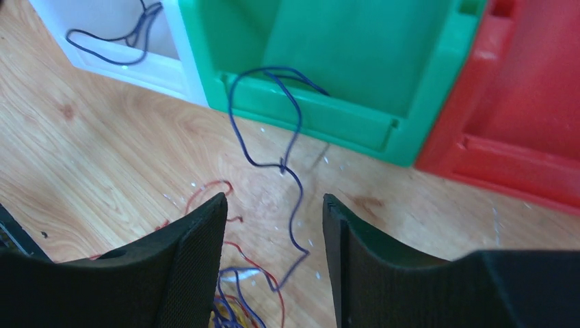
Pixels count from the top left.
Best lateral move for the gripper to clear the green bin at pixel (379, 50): left.
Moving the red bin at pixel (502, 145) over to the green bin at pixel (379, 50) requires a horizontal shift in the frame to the left.
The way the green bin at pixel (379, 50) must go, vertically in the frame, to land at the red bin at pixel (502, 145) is down.
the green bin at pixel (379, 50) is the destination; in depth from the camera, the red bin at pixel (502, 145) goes farther
